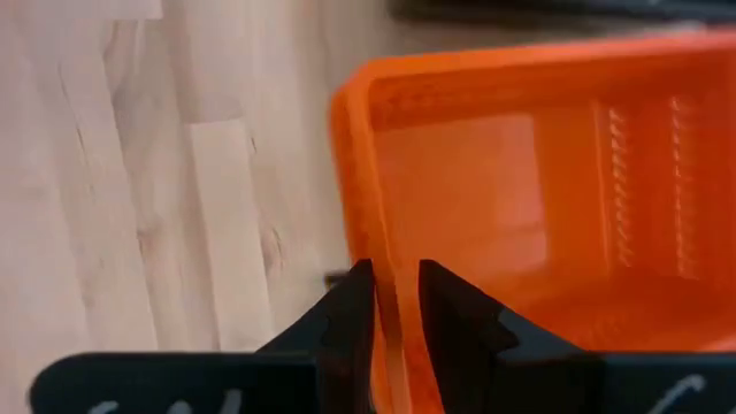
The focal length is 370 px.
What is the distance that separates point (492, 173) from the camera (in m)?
0.18

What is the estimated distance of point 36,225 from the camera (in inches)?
10.71

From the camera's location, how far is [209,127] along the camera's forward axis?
293 millimetres

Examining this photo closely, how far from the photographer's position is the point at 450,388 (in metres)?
0.08

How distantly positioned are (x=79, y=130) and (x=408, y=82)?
0.28 metres

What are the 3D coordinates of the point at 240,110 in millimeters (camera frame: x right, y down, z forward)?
(-99, -79, 297)

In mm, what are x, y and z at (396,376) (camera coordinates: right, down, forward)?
(9, 47, 104)

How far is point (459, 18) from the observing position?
33.0 cm

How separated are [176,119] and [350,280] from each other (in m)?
0.26

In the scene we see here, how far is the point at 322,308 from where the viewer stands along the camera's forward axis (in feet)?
0.24

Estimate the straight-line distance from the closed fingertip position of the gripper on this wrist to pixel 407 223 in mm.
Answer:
62

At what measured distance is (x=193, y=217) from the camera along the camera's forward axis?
29.6cm

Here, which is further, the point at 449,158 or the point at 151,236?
the point at 151,236

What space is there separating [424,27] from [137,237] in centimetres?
29.5

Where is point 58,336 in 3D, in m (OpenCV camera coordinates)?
(-0.234, 0.097, 0.282)

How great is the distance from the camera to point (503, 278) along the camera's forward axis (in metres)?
0.18

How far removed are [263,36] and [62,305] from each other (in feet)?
0.85

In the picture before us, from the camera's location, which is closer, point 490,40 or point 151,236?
point 151,236

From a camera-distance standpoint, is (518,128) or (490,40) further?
(490,40)

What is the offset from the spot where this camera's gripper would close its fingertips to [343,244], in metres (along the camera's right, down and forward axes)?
(-0.030, 0.012, 0.216)

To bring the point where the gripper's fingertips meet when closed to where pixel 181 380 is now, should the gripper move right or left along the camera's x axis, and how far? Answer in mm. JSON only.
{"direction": "left", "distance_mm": 28}

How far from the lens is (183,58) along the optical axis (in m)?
0.28

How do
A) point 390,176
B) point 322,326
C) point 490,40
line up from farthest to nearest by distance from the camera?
point 490,40 > point 390,176 > point 322,326

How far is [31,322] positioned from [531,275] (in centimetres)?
35.0

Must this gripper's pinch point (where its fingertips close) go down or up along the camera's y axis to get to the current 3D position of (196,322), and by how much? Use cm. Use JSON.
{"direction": "down", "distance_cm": 7.4}

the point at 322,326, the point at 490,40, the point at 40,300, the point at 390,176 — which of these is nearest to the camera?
the point at 322,326
